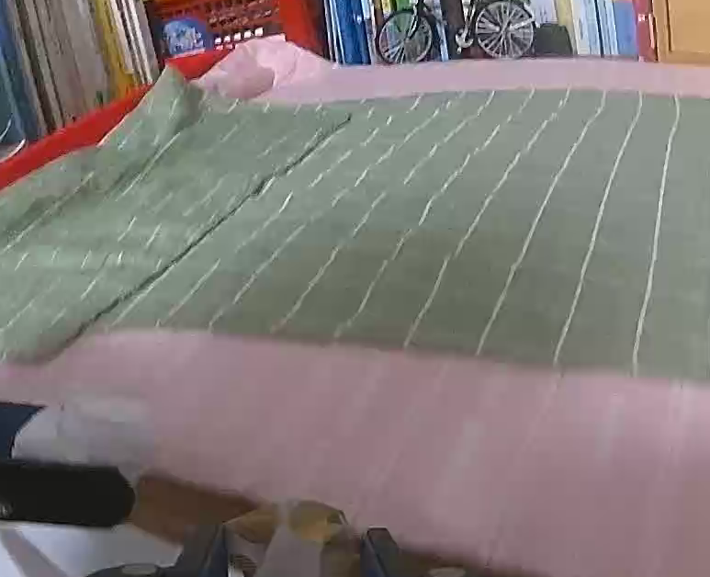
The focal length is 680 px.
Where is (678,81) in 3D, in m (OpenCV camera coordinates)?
(0.277, -0.183, 0.522)

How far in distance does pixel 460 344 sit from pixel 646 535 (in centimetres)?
10.7

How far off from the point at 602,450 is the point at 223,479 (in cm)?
12.3

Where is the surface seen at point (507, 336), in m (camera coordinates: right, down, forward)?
(0.058, 0.017, 0.253)

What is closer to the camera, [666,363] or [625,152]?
[666,363]

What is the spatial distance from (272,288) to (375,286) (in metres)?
0.05

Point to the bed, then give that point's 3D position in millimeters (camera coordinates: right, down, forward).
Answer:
[575, 433], at (70, 44, 204)

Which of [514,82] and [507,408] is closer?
[507,408]

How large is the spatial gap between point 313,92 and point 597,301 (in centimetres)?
45.6

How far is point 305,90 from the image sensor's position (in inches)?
26.29

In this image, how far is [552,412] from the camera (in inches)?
8.45

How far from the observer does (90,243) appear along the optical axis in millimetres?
404

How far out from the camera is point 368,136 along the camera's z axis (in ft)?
1.60

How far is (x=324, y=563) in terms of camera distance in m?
0.12

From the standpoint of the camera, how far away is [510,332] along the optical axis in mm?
256

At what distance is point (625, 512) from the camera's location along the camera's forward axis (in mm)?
173

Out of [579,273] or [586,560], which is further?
[579,273]

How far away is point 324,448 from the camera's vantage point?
0.22 meters
